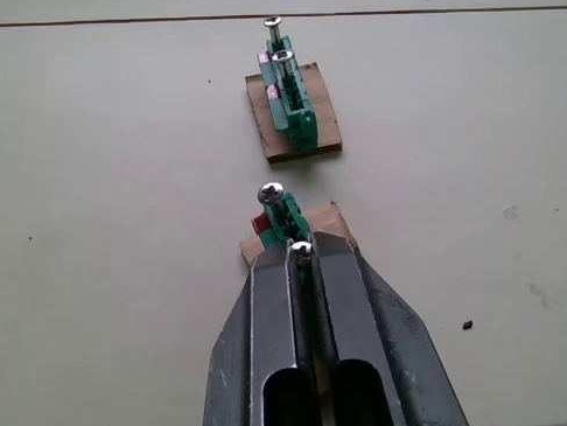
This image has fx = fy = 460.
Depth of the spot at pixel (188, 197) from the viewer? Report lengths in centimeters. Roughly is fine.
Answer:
15
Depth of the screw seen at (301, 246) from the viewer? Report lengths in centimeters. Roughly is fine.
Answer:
10
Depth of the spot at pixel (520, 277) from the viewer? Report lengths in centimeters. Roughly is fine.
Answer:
12
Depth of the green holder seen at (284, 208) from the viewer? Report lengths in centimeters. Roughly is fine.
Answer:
11
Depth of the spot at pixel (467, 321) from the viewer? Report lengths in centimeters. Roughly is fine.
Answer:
11
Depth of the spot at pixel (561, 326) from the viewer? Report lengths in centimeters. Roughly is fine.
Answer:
11
